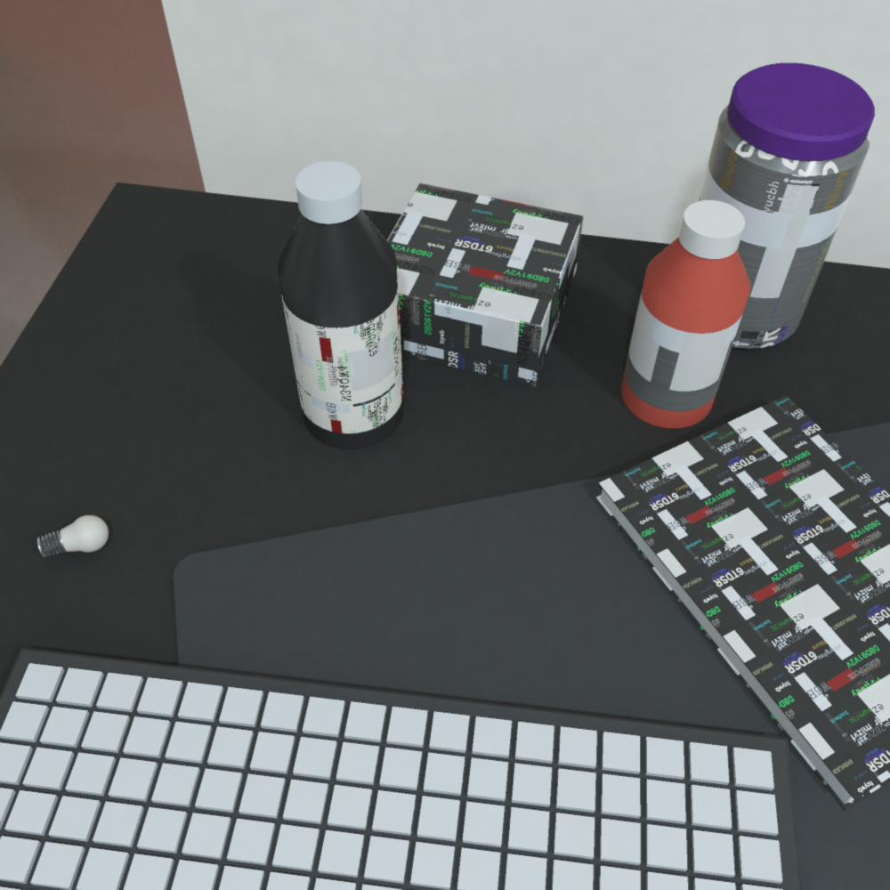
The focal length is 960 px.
Prompt: what is distance between the bulb at (76, 537) and the jar at (787, 182)
Report lengths in meters.
Response: about 0.412 metres

Prompt: what is distance between the bottle at (342, 312) and the surface at (629, 734)
Report lengths in meters.
Response: about 0.238 metres

Prompt: what is distance between the surface at (489, 43) and the box at (482, 280)
Report lengths in meters.
Response: about 0.280 metres

Prompt: what is distance between the surface at (590, 889) and the surface at (8, 760)
Report lengths in meters.
Response: about 0.254 metres

Prompt: what is distance between the surface at (796, 525) and the surface at (210, 777)
Report lengths in meters.
Response: about 0.313 metres

Prompt: More than 0.2 metres between the camera and the surface at (629, 734)? True or false?
Response: true

Prompt: Could you estimate how far the bulb at (76, 537) is from the camera, in meters?
Response: about 0.496 metres

Prompt: Can you see whether the bottle at (342, 312) or the box at (482, 280) is farther from the camera?
Response: the box

